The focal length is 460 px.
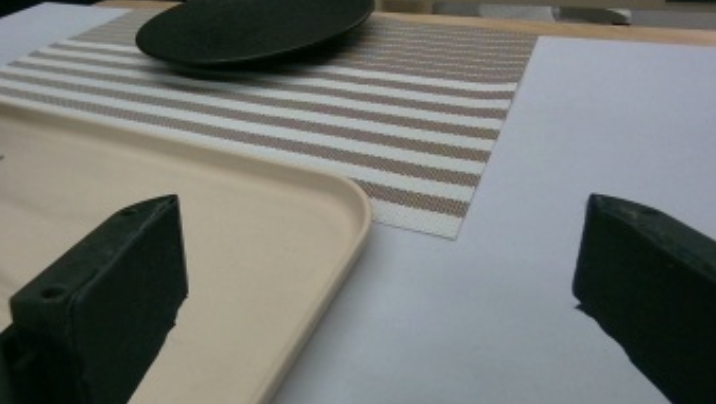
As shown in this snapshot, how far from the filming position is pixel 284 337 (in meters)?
0.17

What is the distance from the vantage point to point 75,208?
9.17 inches

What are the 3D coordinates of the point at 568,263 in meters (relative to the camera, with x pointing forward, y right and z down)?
(0.189, 0.084, 0.025)

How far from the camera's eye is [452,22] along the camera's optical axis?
0.43 meters

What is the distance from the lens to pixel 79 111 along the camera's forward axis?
325mm

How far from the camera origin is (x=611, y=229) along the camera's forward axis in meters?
0.09

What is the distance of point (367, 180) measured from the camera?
23.7cm

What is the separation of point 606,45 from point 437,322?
0.927 ft

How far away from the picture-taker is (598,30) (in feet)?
1.36

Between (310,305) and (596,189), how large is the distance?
14.5 cm

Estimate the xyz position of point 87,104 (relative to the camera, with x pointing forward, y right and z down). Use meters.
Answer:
(0.332, -0.202, -0.073)

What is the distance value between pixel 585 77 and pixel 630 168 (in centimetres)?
10.2

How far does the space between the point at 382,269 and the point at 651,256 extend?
0.393ft

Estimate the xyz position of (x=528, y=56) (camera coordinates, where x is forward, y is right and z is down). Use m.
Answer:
(0.338, 0.125, -0.107)

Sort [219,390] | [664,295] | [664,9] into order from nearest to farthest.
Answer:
1. [664,295]
2. [219,390]
3. [664,9]

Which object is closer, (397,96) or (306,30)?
(397,96)

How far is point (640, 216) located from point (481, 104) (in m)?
0.21

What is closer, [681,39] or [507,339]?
[507,339]

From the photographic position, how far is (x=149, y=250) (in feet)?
0.26

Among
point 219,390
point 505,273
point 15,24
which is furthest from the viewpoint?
point 15,24

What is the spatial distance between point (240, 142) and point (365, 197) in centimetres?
10.7

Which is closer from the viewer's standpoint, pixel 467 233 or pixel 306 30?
pixel 467 233

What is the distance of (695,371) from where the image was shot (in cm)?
7.4
